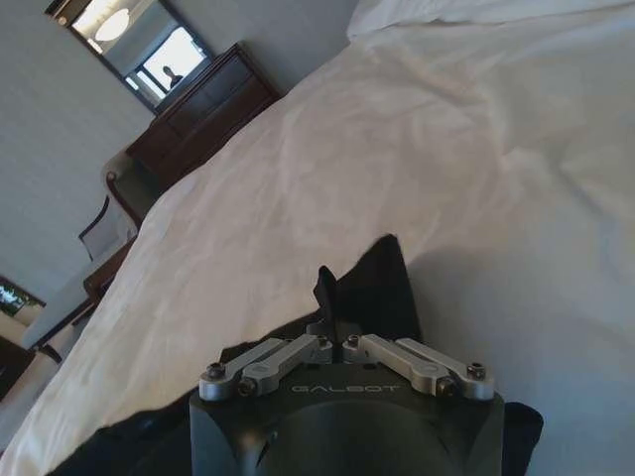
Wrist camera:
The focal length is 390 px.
At what distance from the camera does point (602, 181) appear?
Roughly 0.8 feet.
How far away from the viewer does point (49, 128) sit?
It's roughly 10.6 feet from the lens.
From this vantage point, how far off is point (68, 255)?
Its depth is about 12.4 feet.
How far back from the lens is point (445, 308)?
Estimated at 0.9 feet.
Which is further into the scene, point (95, 164) or point (397, 108)?
Farther: point (95, 164)
Check whether the distance from the camera to point (235, 29) is below 6 feet. True or false?
False.
How distant is point (397, 108) from point (602, 181)?
About 1.2 feet apart.
